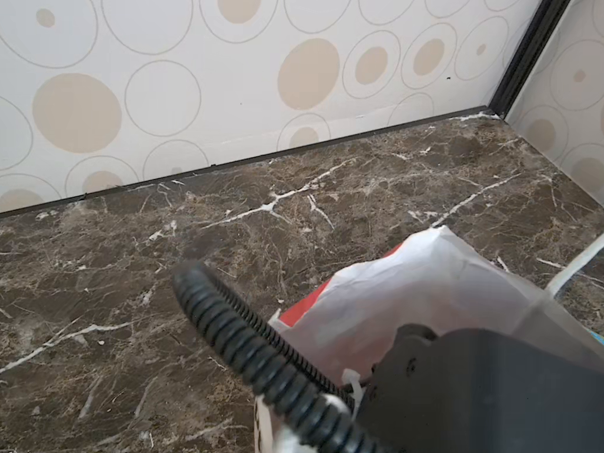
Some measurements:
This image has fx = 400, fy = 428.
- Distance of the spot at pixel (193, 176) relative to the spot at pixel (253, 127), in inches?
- 5.0 inches
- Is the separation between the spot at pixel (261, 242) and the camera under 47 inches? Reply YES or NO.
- YES
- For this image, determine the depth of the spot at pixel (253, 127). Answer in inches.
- 25.4 inches
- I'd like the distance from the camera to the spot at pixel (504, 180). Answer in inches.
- 26.4 inches
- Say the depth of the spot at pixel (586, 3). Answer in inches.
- 27.3 inches
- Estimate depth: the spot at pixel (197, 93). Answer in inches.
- 22.4 inches
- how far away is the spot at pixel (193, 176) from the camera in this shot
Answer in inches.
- 23.5 inches
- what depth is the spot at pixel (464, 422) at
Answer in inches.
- 3.7 inches
